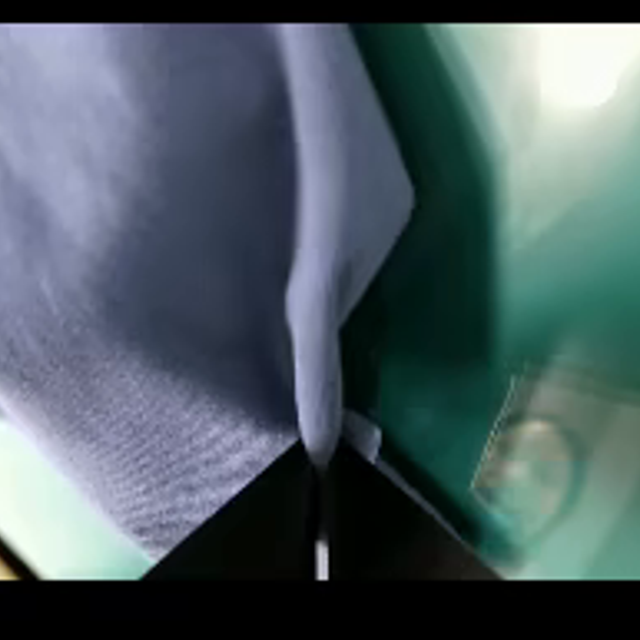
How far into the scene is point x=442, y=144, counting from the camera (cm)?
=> 15.1
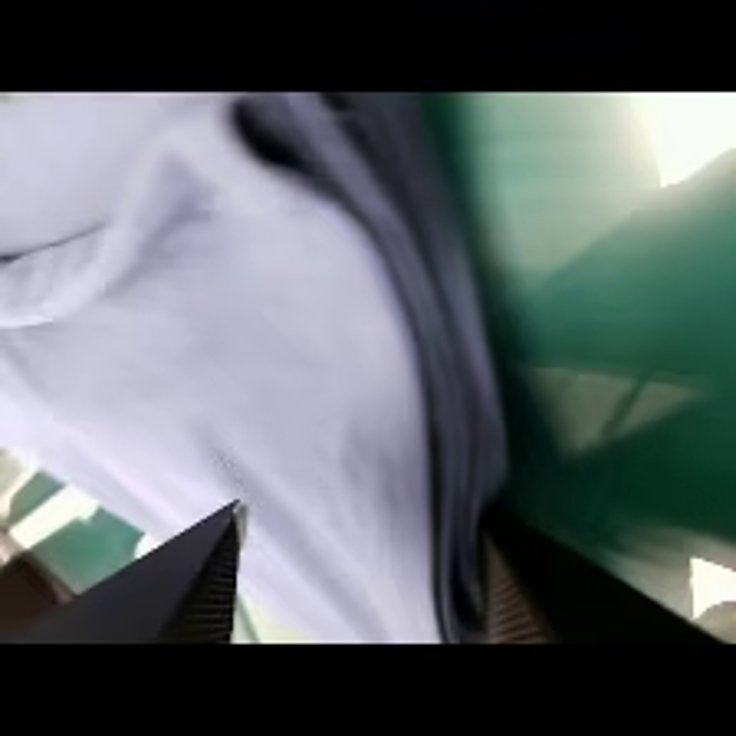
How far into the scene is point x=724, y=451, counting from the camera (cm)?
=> 13.9
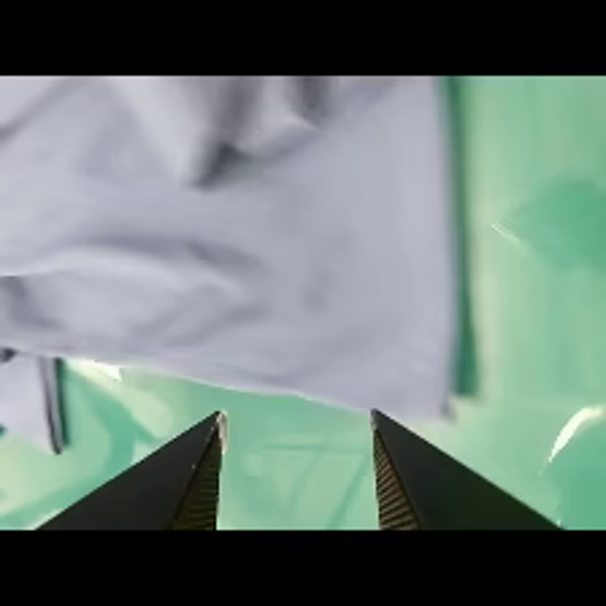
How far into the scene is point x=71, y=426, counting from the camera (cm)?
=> 46.1
